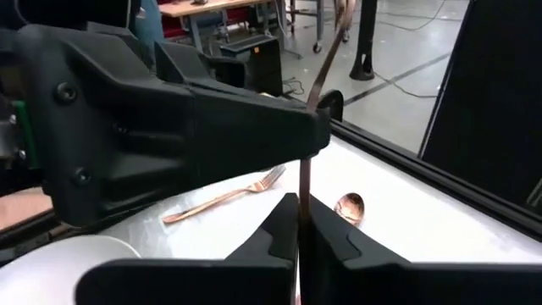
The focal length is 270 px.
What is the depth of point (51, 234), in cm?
34.6
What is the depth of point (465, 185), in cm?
35.0
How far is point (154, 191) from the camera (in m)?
0.095
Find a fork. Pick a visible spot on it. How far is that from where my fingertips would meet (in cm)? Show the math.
Where the fingertips would meet: pixel (298, 200), depth ≈ 10.9 cm
Fork: pixel (224, 196), depth ≈ 38.5 cm
Ahead = object depth − fingertip depth = 38.5 − 10.9 = 27.6 cm
Right of the fingertips ≈ -7.7 cm
Down from the fingertips ≈ 4.3 cm
Total distance = √(ahead² + right² + down²) = √(27.6² + (-7.7)² + 4.3²) = 29.0 cm
